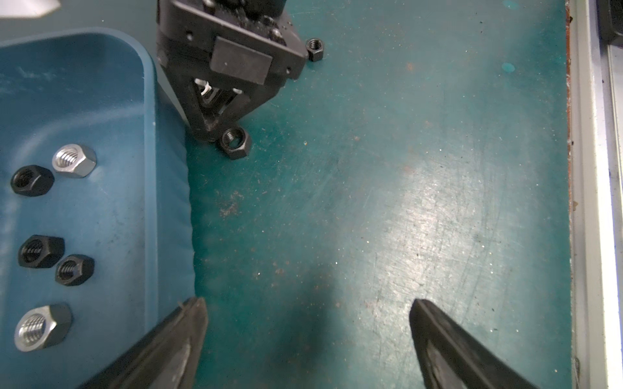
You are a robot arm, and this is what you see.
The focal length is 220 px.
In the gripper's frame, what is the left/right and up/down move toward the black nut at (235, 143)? It's 6.3 centimeters to the left and 3.5 centimeters up.
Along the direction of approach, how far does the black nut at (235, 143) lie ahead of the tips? Close to 12.2 centimeters.
